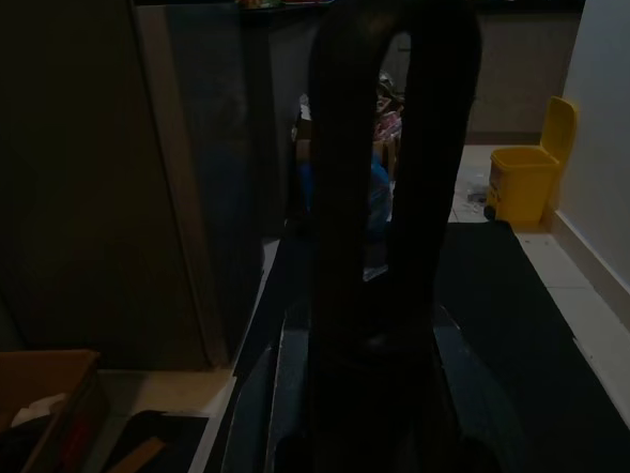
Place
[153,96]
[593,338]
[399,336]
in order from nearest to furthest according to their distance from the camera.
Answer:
[399,336], [153,96], [593,338]

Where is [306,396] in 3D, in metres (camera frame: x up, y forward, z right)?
(-0.025, 0.069, -0.001)

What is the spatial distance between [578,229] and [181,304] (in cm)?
136.5

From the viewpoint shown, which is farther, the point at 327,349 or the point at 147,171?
the point at 147,171

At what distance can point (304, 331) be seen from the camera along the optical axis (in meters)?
0.081

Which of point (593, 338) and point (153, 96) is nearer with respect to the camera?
point (153, 96)

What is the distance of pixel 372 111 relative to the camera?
0.208 feet

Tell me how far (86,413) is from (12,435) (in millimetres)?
129

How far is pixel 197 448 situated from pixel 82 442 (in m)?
0.236

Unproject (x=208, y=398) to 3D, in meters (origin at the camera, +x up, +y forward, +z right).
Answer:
(-0.397, 1.077, -0.262)

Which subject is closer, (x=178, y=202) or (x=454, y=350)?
(x=454, y=350)

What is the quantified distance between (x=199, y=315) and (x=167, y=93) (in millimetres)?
515

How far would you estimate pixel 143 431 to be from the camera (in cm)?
100.4

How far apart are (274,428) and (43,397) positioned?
1193 mm

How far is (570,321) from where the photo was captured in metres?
1.266

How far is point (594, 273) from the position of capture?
1406 mm

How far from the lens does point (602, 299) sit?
1345 mm

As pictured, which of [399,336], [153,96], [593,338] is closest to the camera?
[399,336]

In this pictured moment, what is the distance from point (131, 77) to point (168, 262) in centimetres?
39.4

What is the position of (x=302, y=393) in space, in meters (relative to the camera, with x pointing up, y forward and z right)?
(-0.025, 0.069, -0.002)

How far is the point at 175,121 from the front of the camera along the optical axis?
818 mm

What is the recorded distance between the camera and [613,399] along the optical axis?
102.4 centimetres

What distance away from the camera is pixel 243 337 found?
1.247m
